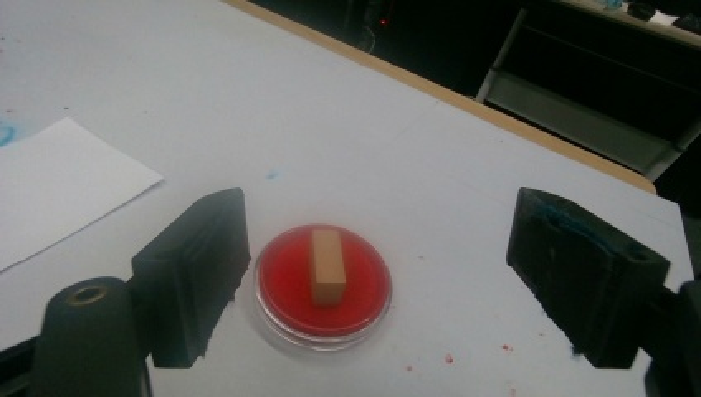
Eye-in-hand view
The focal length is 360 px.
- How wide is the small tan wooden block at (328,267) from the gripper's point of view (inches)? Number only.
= 0.6
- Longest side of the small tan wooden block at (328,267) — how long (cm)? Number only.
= 4.0
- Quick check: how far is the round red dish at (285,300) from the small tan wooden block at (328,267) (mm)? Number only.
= 30
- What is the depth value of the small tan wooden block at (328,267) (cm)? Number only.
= 18.0
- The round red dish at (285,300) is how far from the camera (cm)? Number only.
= 18.7
